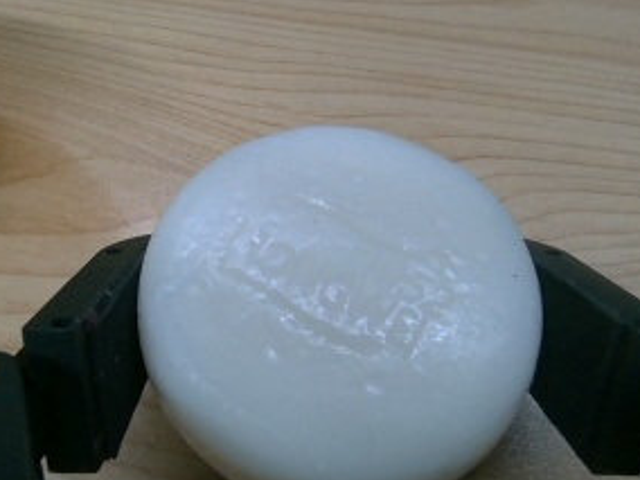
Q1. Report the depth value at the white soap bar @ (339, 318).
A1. Approximately 6.7 centimetres

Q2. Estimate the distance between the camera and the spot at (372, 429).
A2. Approximately 6.1 centimetres

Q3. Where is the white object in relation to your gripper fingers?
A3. Between the two fingers

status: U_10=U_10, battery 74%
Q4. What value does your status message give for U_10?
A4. U_10

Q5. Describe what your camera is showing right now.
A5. A rounded white bar that looks like soap sits between two black gripper fingers above a light wood-grain surface.

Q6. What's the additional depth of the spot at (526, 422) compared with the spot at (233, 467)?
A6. Approximately 3.9 centimetres

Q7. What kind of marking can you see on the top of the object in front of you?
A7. It has worn, embossed lettering with curved lines above and below it.

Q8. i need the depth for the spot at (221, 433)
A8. Approximately 6.2 centimetres

